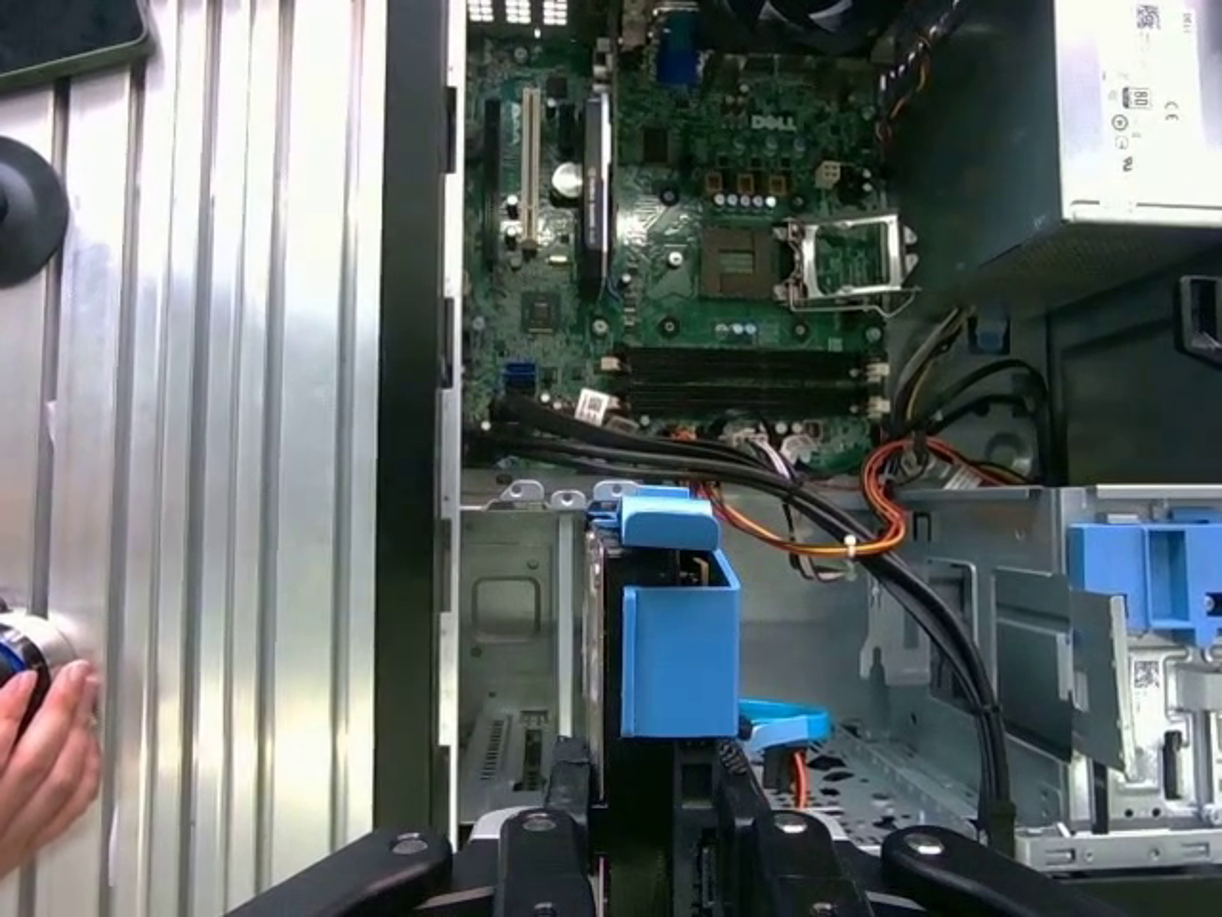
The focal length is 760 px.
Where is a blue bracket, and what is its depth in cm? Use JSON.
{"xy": [1165, 564], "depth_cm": 28.0}
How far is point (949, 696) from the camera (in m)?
0.36
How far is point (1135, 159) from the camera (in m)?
0.30
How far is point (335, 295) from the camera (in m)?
0.42
